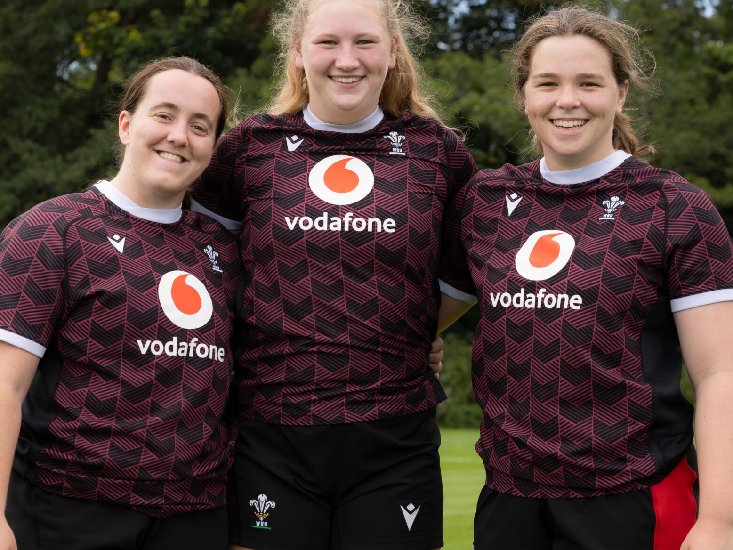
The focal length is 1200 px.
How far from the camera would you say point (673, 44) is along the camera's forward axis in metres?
29.3

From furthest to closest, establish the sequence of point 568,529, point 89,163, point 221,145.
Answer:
1. point 89,163
2. point 221,145
3. point 568,529

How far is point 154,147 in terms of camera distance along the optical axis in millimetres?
3170

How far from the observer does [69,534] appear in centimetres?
291

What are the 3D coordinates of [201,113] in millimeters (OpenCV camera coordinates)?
(-449, -438, 3255)

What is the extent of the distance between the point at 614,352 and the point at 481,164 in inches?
1044

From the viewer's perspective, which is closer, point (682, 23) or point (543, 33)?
point (543, 33)

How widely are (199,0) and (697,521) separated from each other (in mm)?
27546

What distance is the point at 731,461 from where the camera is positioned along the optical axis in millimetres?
2829

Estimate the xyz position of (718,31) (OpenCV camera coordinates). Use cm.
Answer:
(910, -630, 3164)

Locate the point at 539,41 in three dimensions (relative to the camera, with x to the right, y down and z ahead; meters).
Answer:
(0.45, -0.61, 3.20)

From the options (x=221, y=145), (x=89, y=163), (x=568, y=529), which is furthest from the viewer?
(x=89, y=163)

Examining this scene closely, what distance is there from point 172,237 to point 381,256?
563 millimetres

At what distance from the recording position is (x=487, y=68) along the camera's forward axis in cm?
2685

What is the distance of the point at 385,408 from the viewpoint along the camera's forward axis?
10.6 ft

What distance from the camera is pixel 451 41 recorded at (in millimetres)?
29764

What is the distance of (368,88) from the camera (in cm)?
334

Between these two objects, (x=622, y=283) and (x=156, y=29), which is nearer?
(x=622, y=283)

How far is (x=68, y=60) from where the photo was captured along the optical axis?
30.6 m

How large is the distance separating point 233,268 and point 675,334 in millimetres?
1188

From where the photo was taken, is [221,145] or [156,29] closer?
[221,145]

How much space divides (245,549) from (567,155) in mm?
1323

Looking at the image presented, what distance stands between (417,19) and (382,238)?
0.97 m
